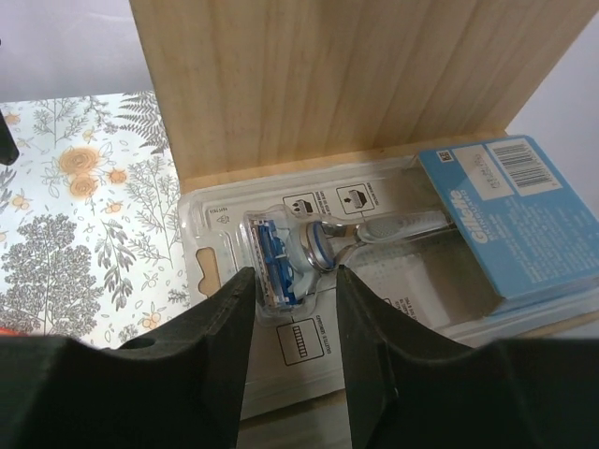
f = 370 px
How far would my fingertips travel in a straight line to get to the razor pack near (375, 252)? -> Roughly 4.3 cm.
